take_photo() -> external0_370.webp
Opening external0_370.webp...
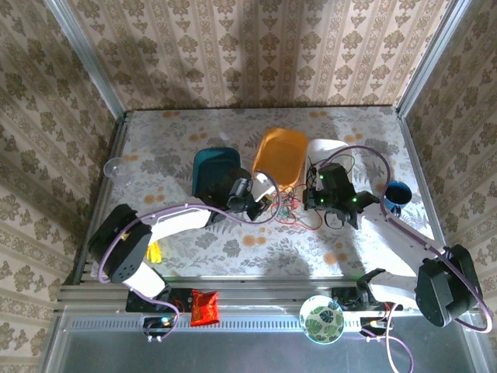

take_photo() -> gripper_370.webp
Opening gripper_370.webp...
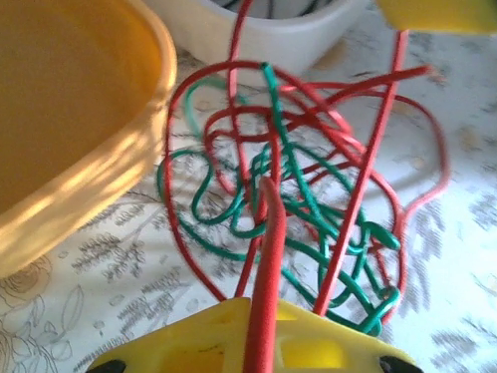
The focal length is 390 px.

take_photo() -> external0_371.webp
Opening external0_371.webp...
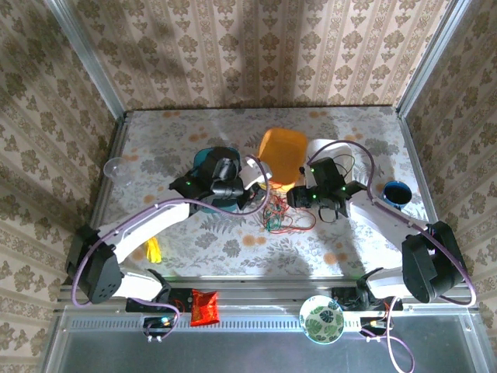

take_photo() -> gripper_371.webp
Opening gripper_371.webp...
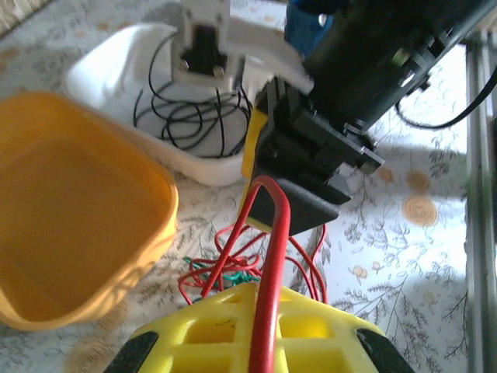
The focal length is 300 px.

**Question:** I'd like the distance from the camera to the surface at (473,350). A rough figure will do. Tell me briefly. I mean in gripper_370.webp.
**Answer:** It's roughly 0.19 meters from the lens.

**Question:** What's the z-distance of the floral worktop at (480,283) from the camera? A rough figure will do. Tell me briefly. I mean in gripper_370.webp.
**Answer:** Its depth is about 0.20 meters.

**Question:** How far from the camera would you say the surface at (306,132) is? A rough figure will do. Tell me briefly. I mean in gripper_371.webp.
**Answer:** The surface at (306,132) sits about 0.15 meters away.

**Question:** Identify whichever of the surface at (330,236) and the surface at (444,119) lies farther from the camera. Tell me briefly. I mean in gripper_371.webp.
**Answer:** The surface at (444,119) is deeper.

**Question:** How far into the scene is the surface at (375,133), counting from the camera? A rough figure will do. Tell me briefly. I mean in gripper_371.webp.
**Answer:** That's 0.39 meters.

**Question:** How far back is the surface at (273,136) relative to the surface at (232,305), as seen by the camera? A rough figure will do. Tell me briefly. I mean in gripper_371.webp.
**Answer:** 0.08 meters behind.

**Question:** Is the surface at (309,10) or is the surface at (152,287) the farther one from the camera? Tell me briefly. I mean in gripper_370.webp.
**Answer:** The surface at (309,10) sits farther back.

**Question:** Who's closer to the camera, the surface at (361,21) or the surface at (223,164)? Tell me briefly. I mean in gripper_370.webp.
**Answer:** the surface at (223,164)

